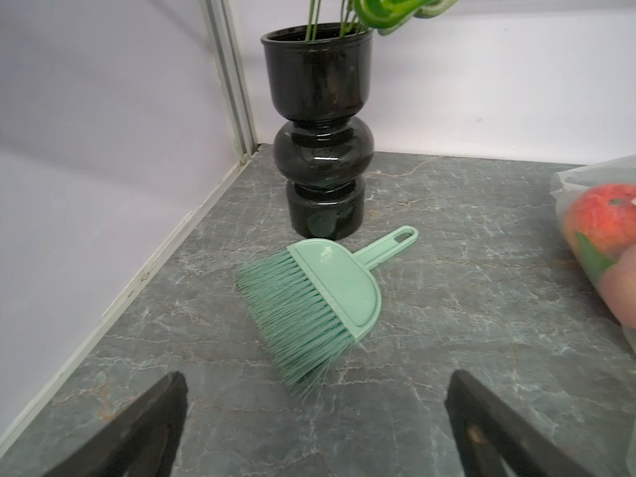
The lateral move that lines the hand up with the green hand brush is 0.1 cm to the right.
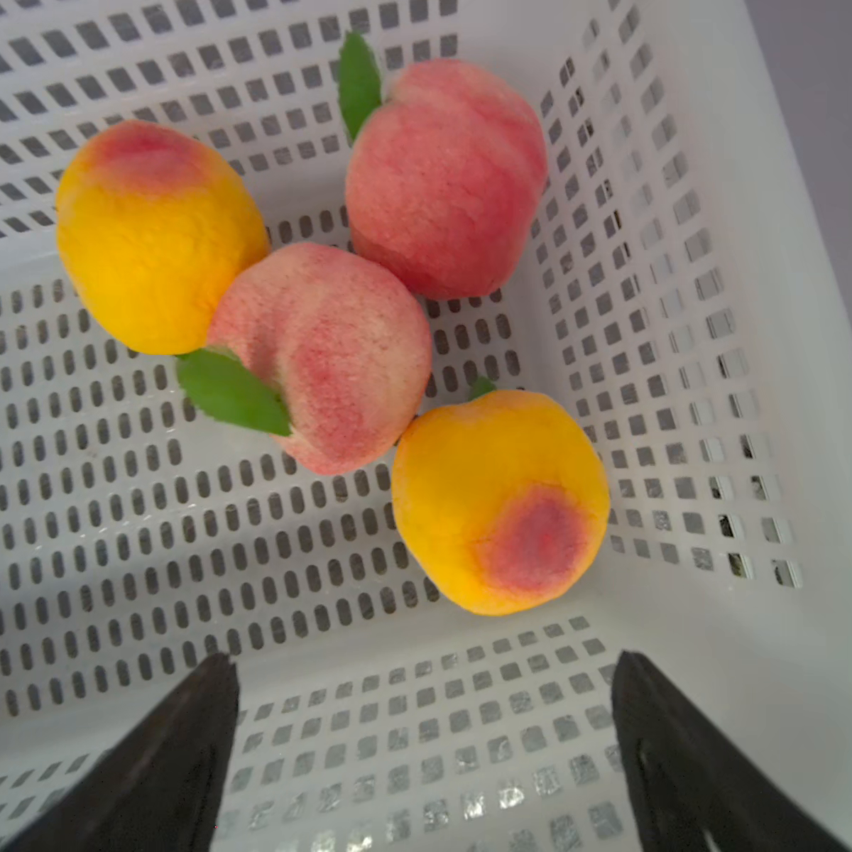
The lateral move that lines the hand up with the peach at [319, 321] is 3.1 cm to the left.
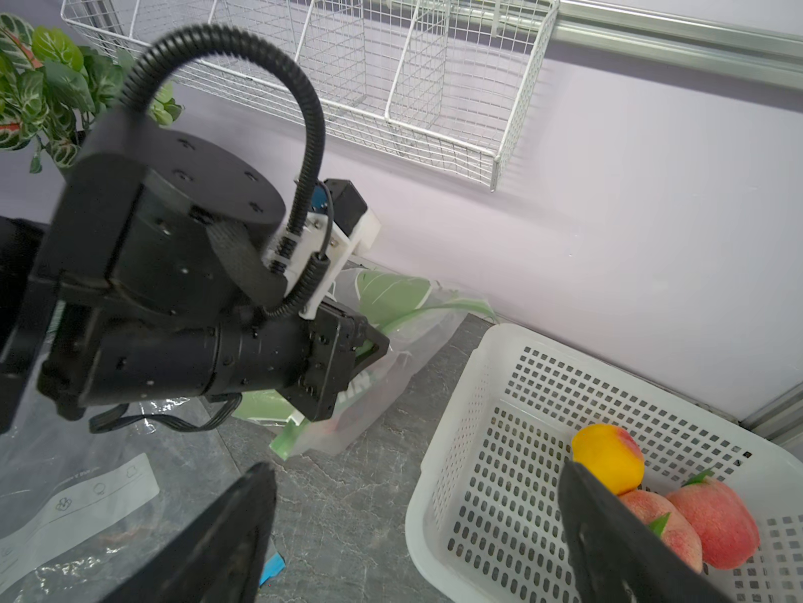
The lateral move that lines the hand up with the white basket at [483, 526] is 7.2 cm to the right.
